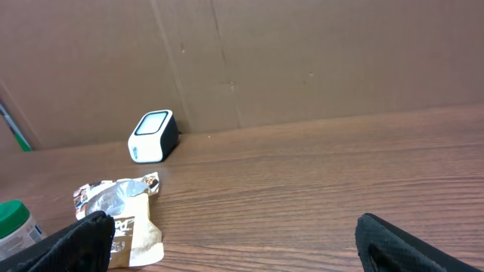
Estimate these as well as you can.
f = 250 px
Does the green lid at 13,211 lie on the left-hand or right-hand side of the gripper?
left

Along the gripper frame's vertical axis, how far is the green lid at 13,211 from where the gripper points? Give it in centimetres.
down by 17 centimetres

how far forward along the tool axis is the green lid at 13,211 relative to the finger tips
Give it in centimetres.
about 20 centimetres

